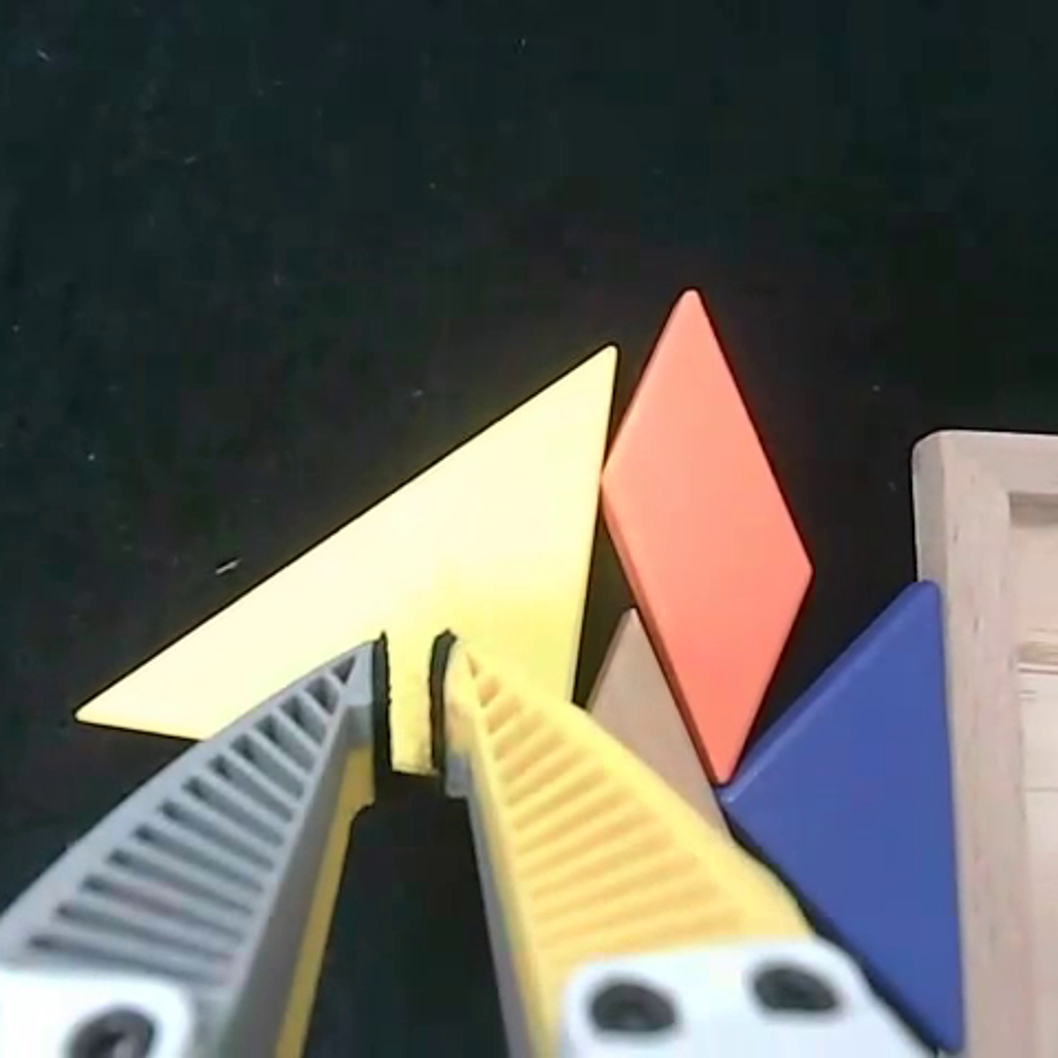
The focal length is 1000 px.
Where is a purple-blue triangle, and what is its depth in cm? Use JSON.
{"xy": [843, 794], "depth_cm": 14.3}
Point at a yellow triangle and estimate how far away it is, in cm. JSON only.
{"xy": [474, 552], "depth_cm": 14.6}
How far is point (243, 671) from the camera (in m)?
0.142
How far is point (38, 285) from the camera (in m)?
0.159
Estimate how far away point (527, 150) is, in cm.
16.7
